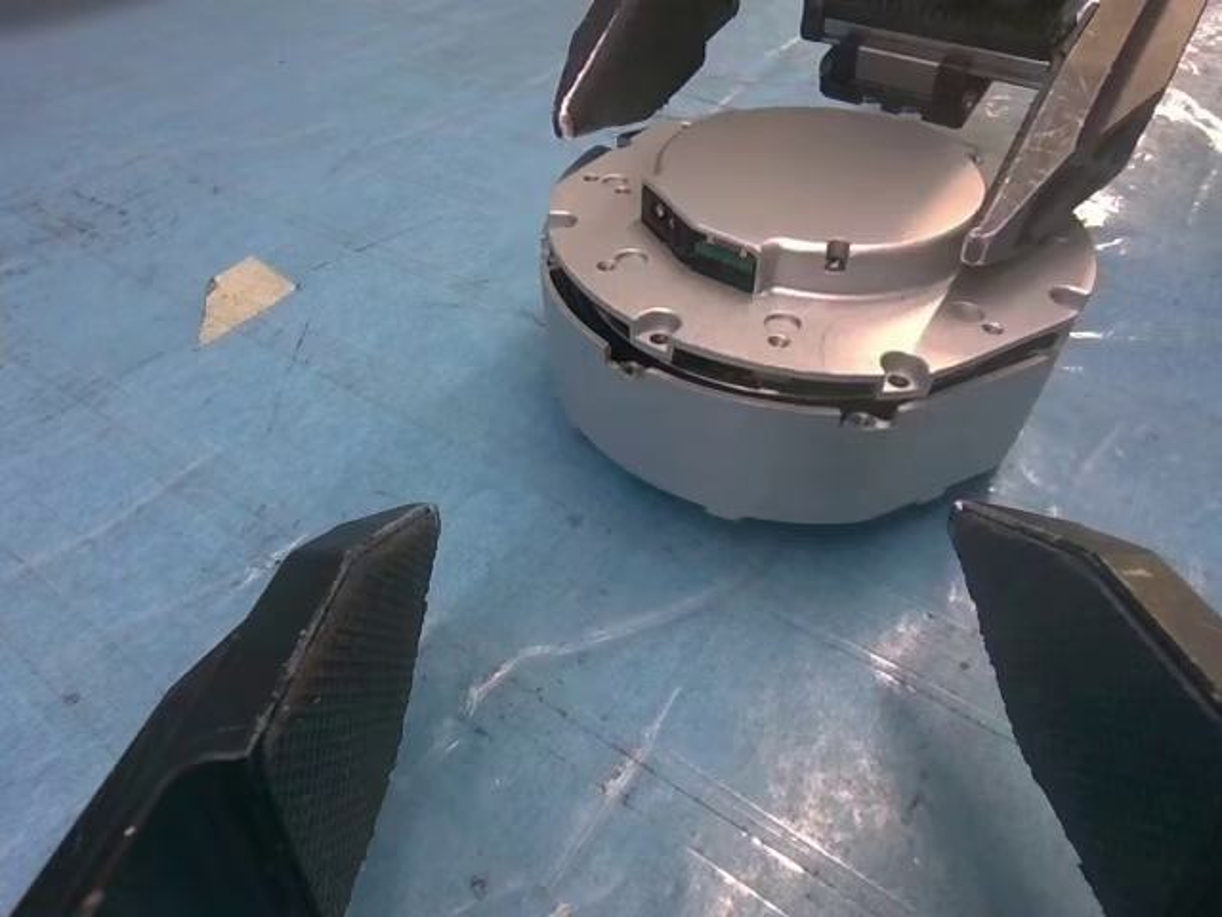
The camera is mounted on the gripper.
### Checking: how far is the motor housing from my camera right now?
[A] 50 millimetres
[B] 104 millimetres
[B] 104 millimetres

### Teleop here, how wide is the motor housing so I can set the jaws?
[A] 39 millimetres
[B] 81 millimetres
[B] 81 millimetres

